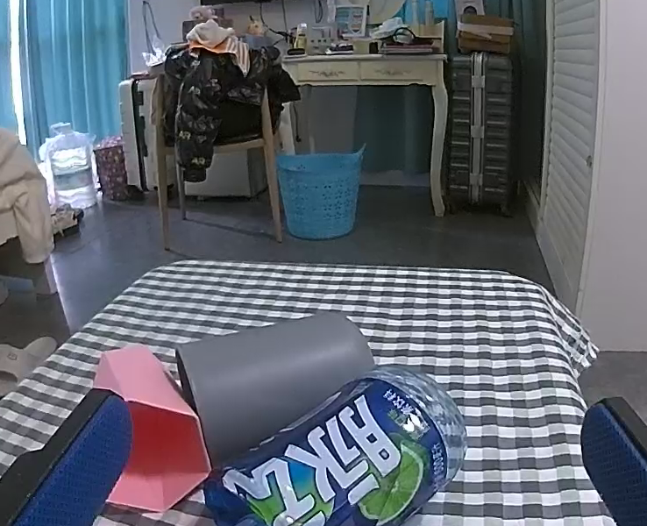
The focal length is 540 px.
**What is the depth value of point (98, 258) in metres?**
about 2.06 m

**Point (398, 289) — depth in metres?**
about 0.50 m

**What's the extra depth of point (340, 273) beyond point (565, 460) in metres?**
about 0.27 m

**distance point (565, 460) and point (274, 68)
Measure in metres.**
about 1.87 m

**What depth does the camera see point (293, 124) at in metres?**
about 2.59 m

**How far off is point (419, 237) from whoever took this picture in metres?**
about 2.11 m

